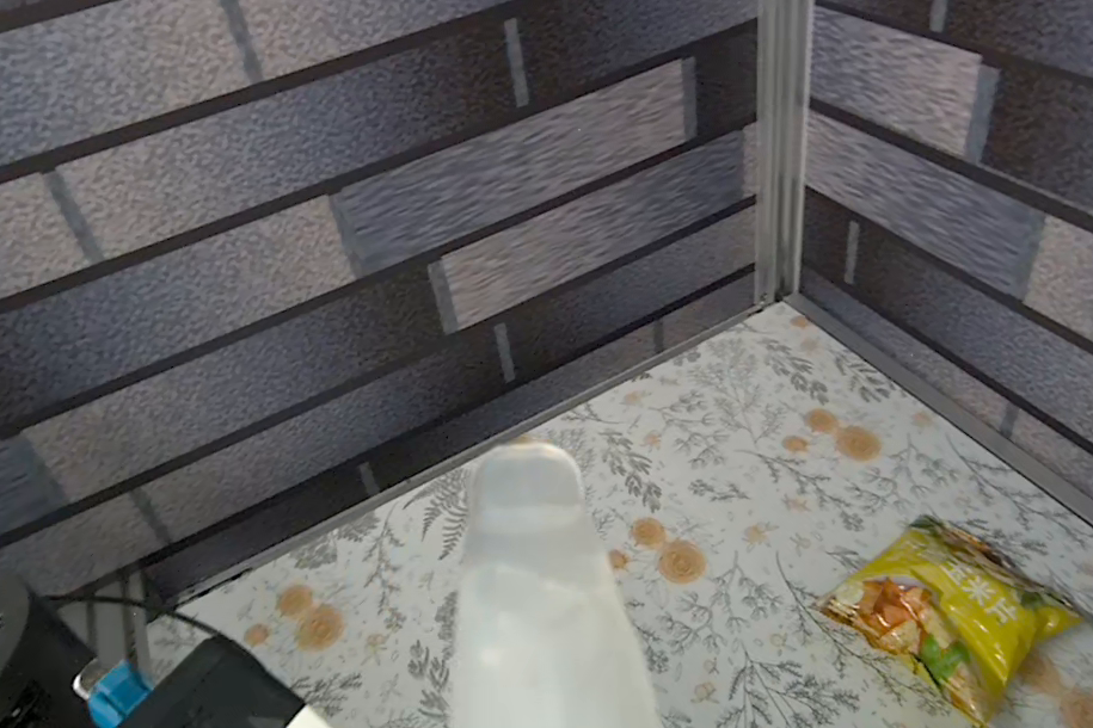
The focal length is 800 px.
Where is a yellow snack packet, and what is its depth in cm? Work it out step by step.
Pixel: (939, 605)
Edges: (913, 662), (997, 553)
Size in the image = √((997 - 913)² + (662 - 553)²) = 138 px
Physical size ≈ 10.1 cm
Depth = focal length × physical size / size in the image = 800 × 10.1 / 138 = 58.6 cm
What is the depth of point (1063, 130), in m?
0.592
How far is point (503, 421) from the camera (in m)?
0.869
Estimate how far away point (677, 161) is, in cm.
81.6
